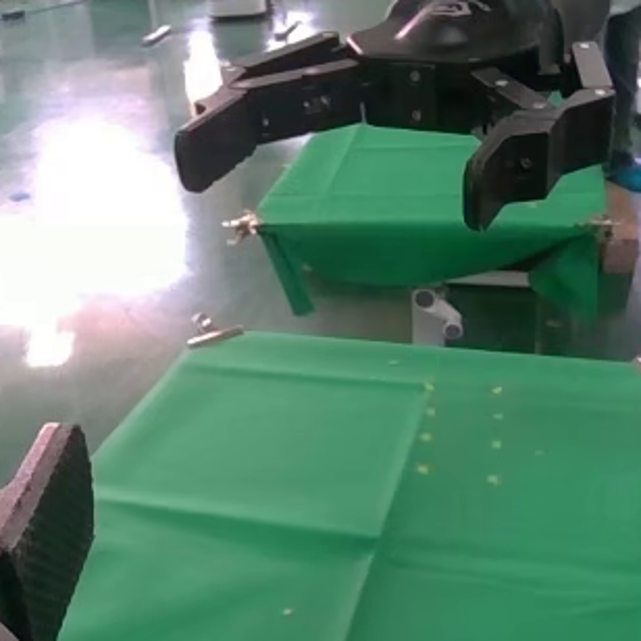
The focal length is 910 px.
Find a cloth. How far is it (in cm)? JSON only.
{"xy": [365, 223], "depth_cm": 139.5}
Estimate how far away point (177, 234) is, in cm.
288.9
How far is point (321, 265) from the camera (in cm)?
146.3
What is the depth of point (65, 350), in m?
2.32
